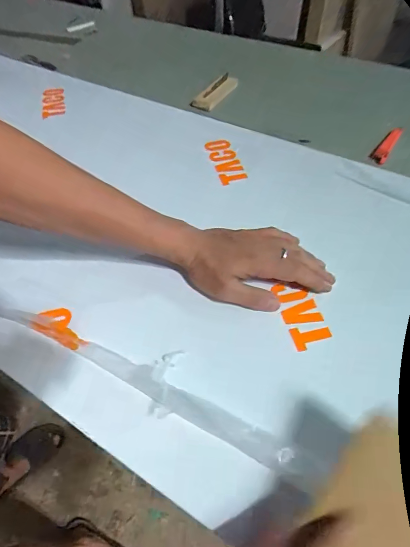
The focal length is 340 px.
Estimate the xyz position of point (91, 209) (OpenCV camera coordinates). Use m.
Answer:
(-0.107, -0.060, 0.321)

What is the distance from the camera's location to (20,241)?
1.507ft

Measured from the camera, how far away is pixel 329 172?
511 millimetres

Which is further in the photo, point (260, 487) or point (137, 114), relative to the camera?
point (137, 114)

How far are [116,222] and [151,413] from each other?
7.24 inches

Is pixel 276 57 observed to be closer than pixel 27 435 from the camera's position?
Yes

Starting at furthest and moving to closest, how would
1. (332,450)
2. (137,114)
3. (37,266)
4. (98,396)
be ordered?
1. (137,114)
2. (37,266)
3. (98,396)
4. (332,450)

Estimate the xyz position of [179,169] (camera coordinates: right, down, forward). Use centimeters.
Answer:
(-5.9, -24.4, 79.4)

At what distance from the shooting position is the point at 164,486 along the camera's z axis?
28.7cm

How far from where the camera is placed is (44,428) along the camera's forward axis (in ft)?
3.79

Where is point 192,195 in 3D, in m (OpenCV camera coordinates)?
(-0.031, -0.196, 0.851)

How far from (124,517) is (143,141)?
3.502 feet

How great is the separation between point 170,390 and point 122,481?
95.4 centimetres

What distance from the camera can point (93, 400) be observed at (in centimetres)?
33.1

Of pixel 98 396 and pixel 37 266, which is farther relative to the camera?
pixel 37 266

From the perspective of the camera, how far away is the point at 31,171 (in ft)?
0.93

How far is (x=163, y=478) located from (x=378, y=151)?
603 mm

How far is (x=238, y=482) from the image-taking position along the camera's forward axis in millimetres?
286

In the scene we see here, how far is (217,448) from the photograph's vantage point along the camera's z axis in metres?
0.30

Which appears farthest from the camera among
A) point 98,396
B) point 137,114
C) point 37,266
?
point 137,114

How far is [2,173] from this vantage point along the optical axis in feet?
0.90

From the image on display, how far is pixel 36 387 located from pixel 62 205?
18.4 cm

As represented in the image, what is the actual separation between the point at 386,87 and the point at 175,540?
1.32 metres
